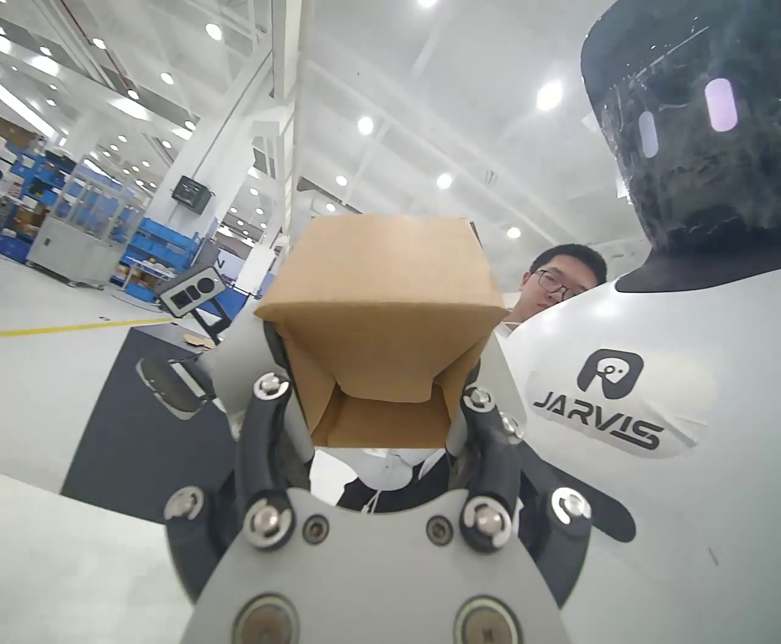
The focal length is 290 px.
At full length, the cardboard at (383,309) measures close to 104 mm.
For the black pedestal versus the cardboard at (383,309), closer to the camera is the cardboard.
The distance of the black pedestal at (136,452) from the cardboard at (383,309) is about 1241 mm.
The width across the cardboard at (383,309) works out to 73 mm.
